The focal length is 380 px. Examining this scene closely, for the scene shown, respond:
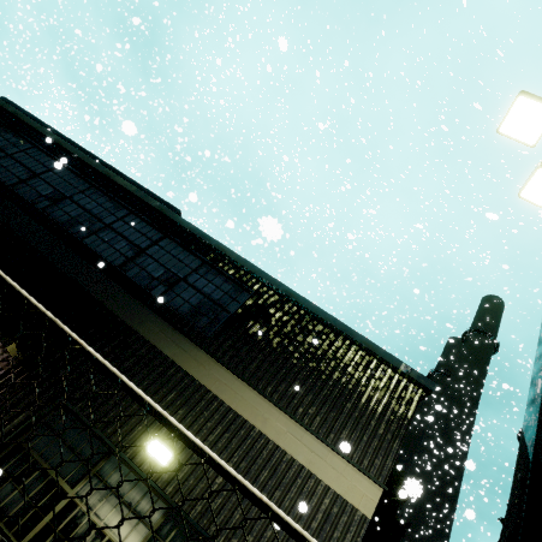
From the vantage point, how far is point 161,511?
234 inches

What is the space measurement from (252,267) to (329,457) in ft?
13.5

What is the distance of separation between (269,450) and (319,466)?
83cm

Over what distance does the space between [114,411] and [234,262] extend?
12.4ft

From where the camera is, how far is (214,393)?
6.99m

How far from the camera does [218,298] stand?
849 cm

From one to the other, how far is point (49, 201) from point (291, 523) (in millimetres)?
10330

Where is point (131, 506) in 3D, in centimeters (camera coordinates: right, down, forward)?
(-195, 332, 595)

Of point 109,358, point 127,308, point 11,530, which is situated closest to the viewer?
point 11,530

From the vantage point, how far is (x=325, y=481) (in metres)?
6.29

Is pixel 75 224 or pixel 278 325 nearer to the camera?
pixel 278 325

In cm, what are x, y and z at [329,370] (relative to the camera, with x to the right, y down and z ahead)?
(116, 191, 754)

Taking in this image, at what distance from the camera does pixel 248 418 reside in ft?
22.2

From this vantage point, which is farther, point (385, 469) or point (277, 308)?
point (277, 308)

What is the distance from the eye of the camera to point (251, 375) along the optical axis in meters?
7.29

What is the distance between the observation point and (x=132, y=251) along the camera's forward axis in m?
9.05

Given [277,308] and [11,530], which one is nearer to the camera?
[11,530]

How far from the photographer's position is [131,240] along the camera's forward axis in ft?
30.4

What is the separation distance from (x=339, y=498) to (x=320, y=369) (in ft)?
6.92

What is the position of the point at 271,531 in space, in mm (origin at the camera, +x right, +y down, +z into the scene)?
(27, 3678, 5799)

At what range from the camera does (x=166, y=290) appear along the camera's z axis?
8.46 metres

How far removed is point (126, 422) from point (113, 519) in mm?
1261

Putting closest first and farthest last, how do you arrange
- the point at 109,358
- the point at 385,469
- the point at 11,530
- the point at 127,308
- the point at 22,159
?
the point at 11,530, the point at 385,469, the point at 109,358, the point at 127,308, the point at 22,159
